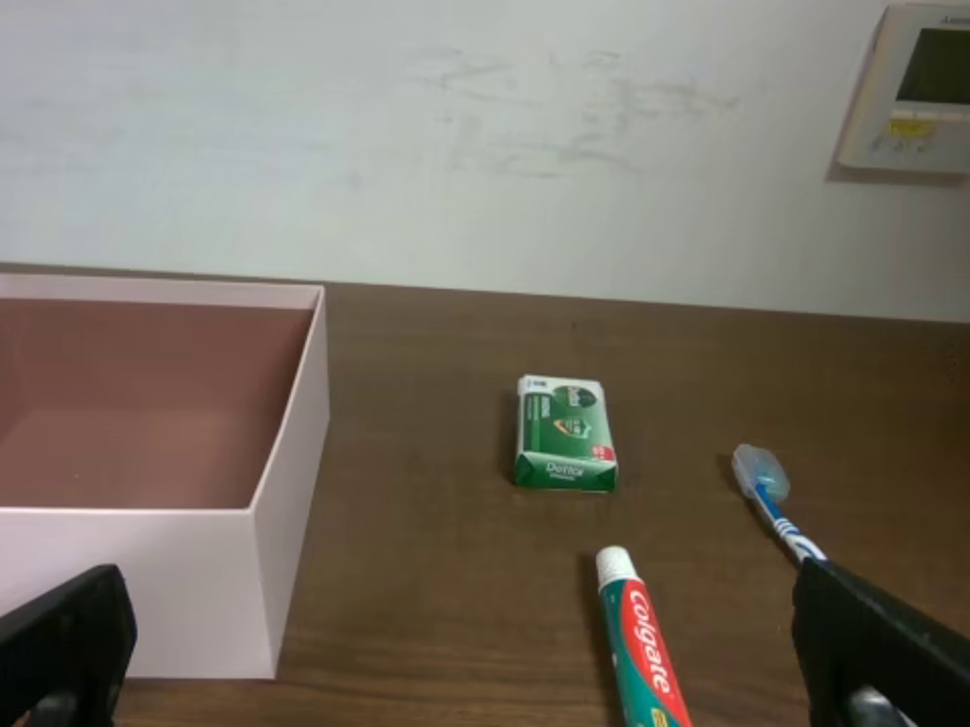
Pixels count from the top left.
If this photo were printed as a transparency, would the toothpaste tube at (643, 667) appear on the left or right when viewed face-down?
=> left
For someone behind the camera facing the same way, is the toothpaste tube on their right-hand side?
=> yes
